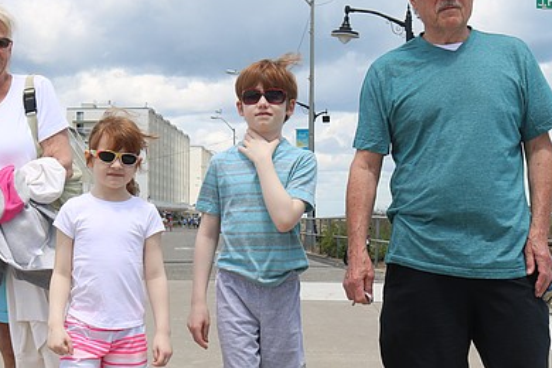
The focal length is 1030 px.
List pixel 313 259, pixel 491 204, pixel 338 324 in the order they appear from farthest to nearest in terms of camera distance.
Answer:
pixel 313 259
pixel 338 324
pixel 491 204

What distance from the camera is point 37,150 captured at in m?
4.00

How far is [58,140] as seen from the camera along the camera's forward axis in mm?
4029

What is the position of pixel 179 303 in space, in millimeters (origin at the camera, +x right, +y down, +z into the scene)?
(-1084, 1338, 11482)

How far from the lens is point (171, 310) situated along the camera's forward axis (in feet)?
35.0

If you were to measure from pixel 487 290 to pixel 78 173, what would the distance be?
1.65 meters

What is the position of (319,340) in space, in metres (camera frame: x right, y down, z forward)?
(0.36, 1.30, 8.57)

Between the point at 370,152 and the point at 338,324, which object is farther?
the point at 338,324

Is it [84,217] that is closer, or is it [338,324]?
[84,217]

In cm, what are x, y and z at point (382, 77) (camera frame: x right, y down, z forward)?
(36, -36, 352)

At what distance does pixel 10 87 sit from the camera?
4070 mm

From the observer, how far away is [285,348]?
366 centimetres

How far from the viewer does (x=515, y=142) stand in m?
3.45

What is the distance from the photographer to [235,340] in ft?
11.9

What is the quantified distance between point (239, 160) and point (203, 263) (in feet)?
1.34

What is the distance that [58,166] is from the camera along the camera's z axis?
12.7 ft

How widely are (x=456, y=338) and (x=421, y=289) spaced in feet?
0.64

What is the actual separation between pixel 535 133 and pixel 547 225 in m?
0.31

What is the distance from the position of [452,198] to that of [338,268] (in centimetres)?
1729

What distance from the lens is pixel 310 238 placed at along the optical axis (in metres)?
32.1

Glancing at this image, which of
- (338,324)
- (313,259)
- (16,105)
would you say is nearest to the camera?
(16,105)

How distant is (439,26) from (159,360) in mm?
1445
